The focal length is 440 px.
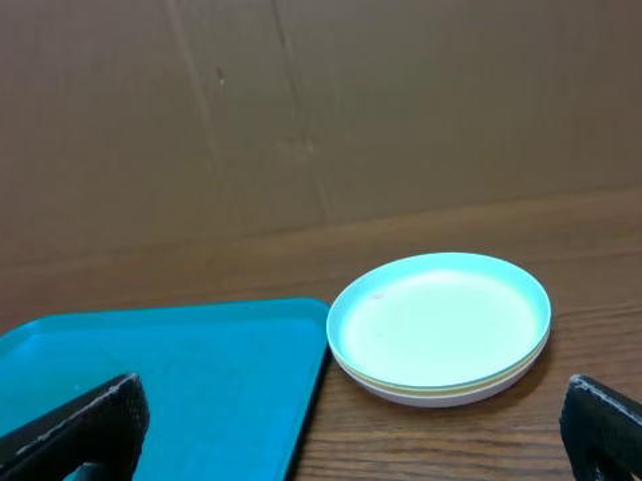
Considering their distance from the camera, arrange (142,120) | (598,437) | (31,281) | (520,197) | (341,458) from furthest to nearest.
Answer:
(31,281) > (142,120) > (520,197) > (341,458) > (598,437)

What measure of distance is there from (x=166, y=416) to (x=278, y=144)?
38.2 centimetres

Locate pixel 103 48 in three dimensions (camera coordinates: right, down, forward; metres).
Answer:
(-0.297, -0.264, 0.613)

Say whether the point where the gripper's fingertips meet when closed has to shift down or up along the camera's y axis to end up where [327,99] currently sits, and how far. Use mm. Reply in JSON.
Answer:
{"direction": "up", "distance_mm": 222}

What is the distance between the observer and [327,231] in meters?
0.629

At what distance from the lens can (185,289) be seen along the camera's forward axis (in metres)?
0.574

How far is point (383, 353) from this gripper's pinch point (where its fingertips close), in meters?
0.273

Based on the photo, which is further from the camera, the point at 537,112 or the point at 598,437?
the point at 537,112

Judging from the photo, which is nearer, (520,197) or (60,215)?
(520,197)

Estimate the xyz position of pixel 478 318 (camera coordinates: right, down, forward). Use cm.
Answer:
(13.6, 6.7, 36.5)

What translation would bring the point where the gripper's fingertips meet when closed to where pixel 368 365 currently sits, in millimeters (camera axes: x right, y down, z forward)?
(32, 66, 252)

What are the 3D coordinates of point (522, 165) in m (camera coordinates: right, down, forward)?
(0.266, -0.100, 0.554)

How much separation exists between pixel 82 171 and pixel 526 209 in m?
0.666

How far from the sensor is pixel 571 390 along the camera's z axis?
88 millimetres

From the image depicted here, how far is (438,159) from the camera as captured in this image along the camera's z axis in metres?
0.576

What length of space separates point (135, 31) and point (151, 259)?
327mm

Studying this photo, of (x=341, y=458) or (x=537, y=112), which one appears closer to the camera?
(x=341, y=458)

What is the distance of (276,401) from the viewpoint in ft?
1.146

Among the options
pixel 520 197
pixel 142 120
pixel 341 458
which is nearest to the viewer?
pixel 341 458

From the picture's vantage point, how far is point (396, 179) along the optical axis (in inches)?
23.65

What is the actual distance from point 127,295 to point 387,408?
0.416 m

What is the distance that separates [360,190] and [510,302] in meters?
0.302

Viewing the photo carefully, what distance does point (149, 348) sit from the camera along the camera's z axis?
465mm

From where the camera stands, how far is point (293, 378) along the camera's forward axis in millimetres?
368

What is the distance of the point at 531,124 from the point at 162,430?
0.524m

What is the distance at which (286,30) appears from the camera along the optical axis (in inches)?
21.61

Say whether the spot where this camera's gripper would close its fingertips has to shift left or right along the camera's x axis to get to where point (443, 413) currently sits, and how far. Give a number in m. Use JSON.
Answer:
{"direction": "right", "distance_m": 0.079}
